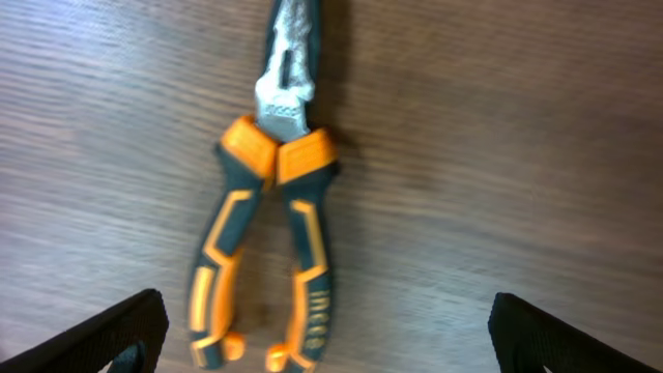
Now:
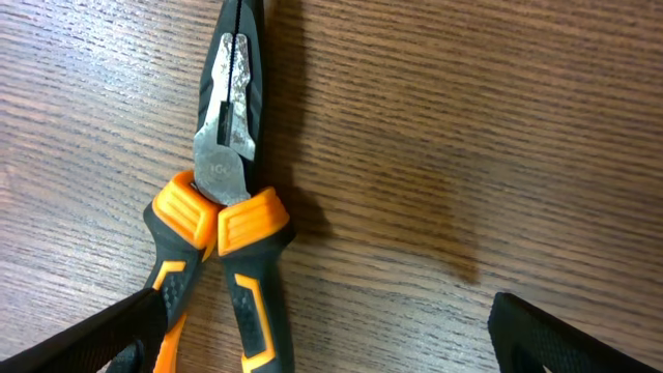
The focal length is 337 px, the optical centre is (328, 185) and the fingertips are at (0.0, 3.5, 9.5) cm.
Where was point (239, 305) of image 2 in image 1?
[296, 227]
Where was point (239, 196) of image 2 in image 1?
[297, 133]
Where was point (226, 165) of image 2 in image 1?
[286, 106]
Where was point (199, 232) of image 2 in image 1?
[262, 165]
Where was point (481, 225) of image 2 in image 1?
[493, 153]
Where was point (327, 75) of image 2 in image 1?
[364, 25]
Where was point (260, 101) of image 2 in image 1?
[317, 48]
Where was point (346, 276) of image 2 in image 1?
[381, 203]
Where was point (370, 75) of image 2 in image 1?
[401, 23]
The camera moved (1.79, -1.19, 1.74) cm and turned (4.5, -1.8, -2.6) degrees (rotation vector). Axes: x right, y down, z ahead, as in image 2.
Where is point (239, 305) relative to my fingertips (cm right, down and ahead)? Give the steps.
In image 1: (296, 227)
Lens distortion: small
With the camera's turn undone = (296, 227) rotated by (-4.5, 1.8, 2.6) degrees = (304, 253)
Parallax in x = 304 - 239 = 65 px
Pixels from centre = 304 - 328 = -24 px
Depth = (focal length × move right - pixels from centre × move ahead) / parallax = (337 × 1.79 - (-24) × 1.74) / 65 = (603.23 - (-41.76)) / 65 = 644.99 / 65 = 9.9 cm
Right of the camera = (x - centre x) × depth / focal length = (239 - 328) × 9.9 / 337 = -2.6 cm
Down from the camera = (y - centre y) × depth / focal length = (305 - 185) × 9.9 / 337 = 3.5 cm
Offset = (right, down, depth) - fingertips = (-2.6, 3.5, 9.9) - (0.0, 3.5, 9.5) = (-2.6, 0.0, 0.4) cm
Would closing now pinch that exact spot? maybe
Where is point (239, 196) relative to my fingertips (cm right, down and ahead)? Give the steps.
In image 1: (297, 133)
Lens distortion: small
With the camera's turn undone = (297, 133) rotated by (-4.5, 1.8, 2.6) degrees = (310, 159)
Parallax in x = 310 - 239 = 71 px
Pixels from centre = 310 - 328 = -18 px
Depth = (focal length × move right - pixels from centre × move ahead) / parallax = (337 × 1.79 - (-18) × 1.74) / 71 = (603.23 - (-31.32)) / 71 = 634.55 / 71 = 8.9 cm
Right of the camera = (x - centre x) × depth / focal length = (239 - 328) × 8.9 / 337 = -2.4 cm
Down from the camera = (y - centre y) × depth / focal length = (196 - 185) × 8.9 / 337 = 0.3 cm
Offset = (right, down, depth) - fingertips = (-2.4, 0.3, 8.9) - (0.0, 3.5, 9.5) = (-2.4, -3.2, -0.6) cm
Would closing now pinch that exact spot? no
